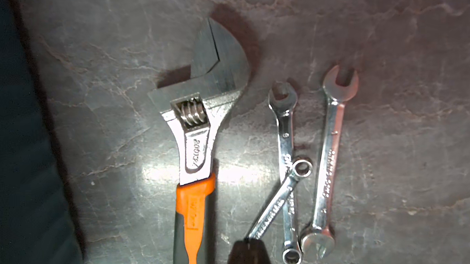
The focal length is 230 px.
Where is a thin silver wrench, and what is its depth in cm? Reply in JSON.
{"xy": [302, 167], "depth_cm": 14.9}
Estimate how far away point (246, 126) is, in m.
0.142
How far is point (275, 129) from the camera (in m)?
0.142
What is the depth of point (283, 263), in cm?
17.1
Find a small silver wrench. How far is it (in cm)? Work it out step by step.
Pixel: (318, 241)
Endpoints: (314, 260), (340, 85)
Size in the image = sqrt((340 - 314)^2 + (260 - 85)^2) = 177 px
Actual size: about 11.9 cm
Depth = focal length * actual size / size in the image = 230 * 11.9 / 177 = 15.5 cm
